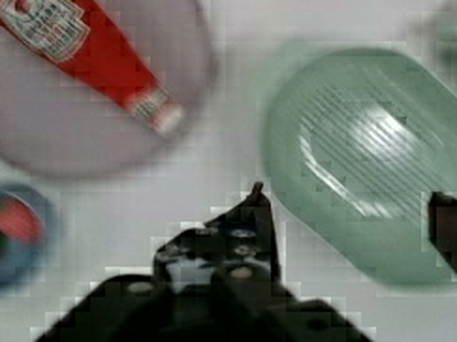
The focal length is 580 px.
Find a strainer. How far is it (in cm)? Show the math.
Location: (380, 160)
Opposite edges: (323, 237), (449, 90)
Apparent size = √((449 − 323)² + (237 − 90)²) = 194 px
Physical size ≈ 18.6 cm
Depth = focal length × physical size / apparent size = 580 × 18.6 / 194 = 55.6 cm
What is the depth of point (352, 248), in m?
0.56
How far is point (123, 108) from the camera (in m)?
0.56
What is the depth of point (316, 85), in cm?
56.3
